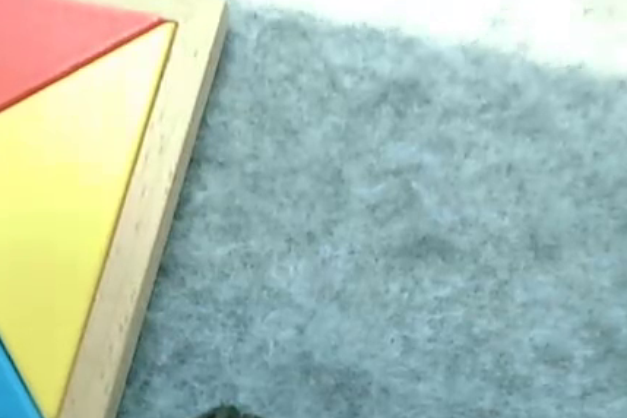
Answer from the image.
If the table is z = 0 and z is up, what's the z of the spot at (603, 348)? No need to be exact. 0cm.
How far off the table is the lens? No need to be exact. 14cm.
